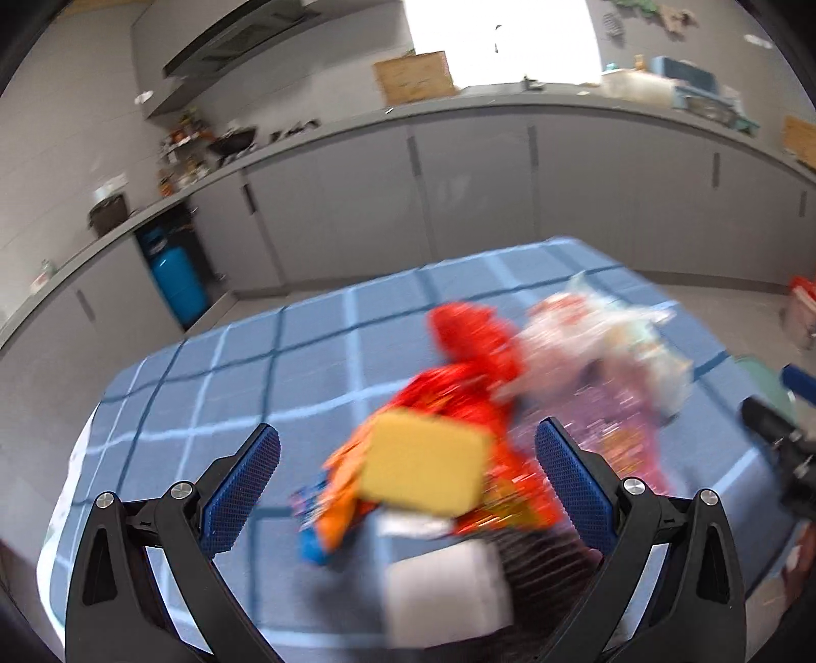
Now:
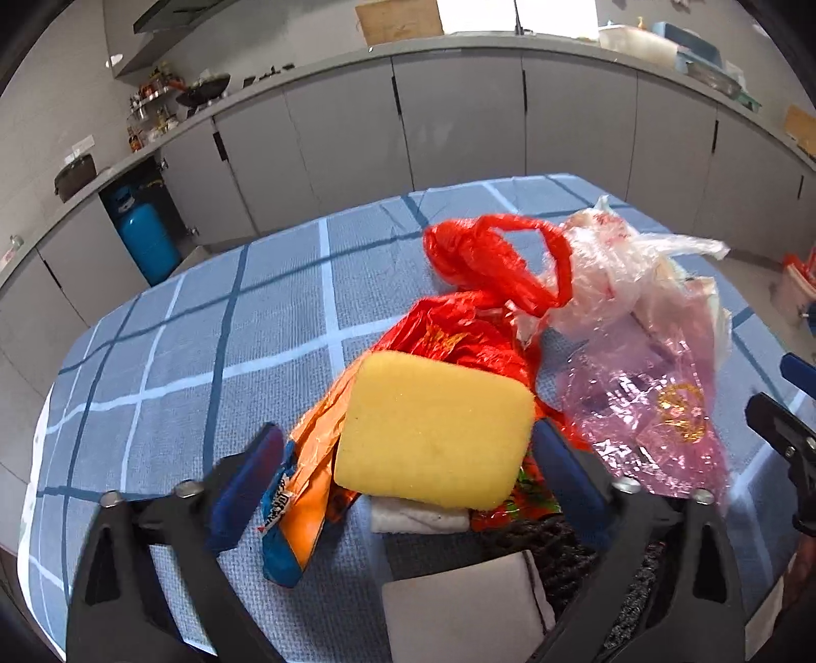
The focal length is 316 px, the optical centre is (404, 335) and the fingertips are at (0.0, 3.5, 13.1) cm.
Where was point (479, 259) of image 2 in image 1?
[466, 339]
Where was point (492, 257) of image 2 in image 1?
[475, 338]
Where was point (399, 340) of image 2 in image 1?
[406, 399]
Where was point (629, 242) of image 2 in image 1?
[587, 319]
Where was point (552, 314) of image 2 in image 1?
[518, 381]
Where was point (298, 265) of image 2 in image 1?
[329, 332]
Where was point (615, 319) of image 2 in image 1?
[570, 381]
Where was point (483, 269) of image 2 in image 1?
[469, 346]
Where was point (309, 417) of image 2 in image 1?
[338, 453]
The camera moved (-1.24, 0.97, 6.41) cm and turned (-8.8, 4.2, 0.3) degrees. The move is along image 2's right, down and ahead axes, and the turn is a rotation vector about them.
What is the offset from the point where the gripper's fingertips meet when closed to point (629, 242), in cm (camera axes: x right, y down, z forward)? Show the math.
Match in image 1: (587, 319)
Lens distortion: too large to triangulate
Depth ≈ 14.1 cm
Right of the camera ≈ 12.9 cm
Down from the camera ≈ -5.3 cm
From the fingertips = (right, down, depth) - fingertips = (12.9, -5.3, 14.1) - (0.0, 3.5, 13.1) = (12.9, -8.8, 1.0) cm
Between the fingers? no
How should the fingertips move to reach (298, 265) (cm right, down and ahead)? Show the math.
Match in image 1: (329, 332)
Lens distortion: too large to triangulate
Depth ≈ 30.0 cm
Right of the camera ≈ -10.6 cm
Down from the camera ≈ -7.0 cm
From the fingertips = (right, down, depth) - fingertips = (-10.6, -7.0, 30.0) - (0.0, 3.5, 13.1) = (-10.6, -10.5, 16.9) cm
Between the fingers? no
